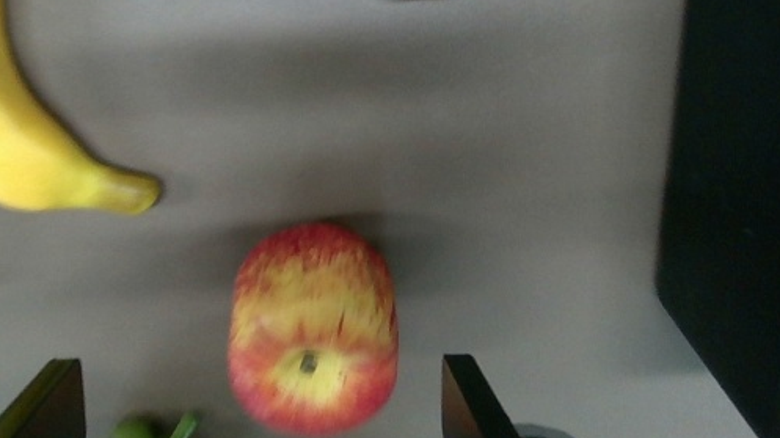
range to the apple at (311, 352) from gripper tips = 50 mm.
